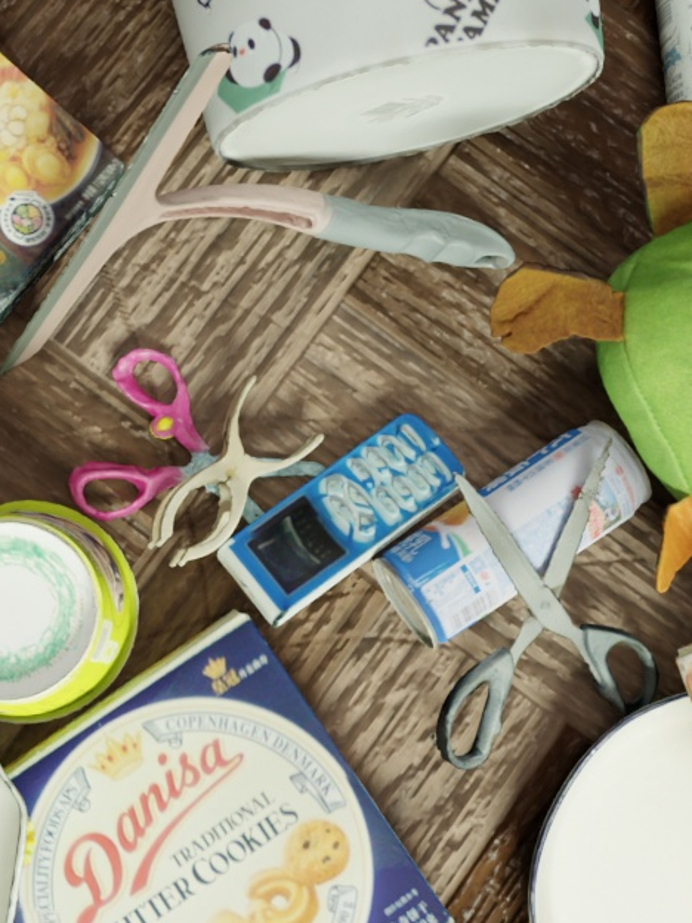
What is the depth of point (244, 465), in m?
0.654
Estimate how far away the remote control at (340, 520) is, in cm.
67.9
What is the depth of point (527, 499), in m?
0.649
